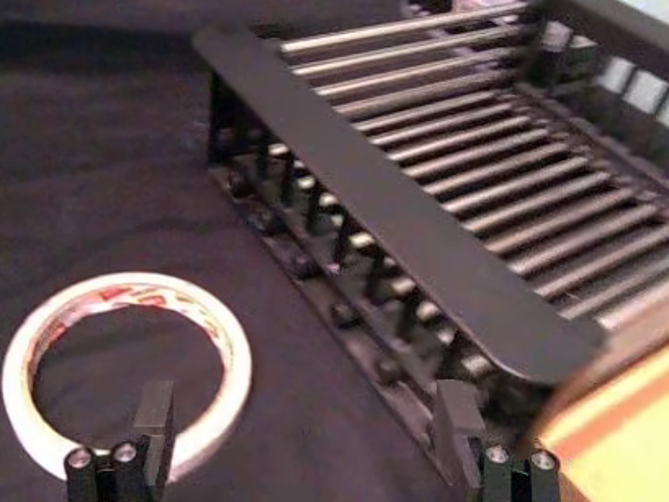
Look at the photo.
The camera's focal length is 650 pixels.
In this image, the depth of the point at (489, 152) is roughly 0.387 m.
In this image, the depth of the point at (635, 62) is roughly 0.372 m.
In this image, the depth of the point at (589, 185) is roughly 0.380 m.
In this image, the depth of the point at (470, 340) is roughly 0.184 m.
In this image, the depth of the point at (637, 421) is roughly 0.277 m.
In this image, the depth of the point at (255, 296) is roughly 0.294 m.
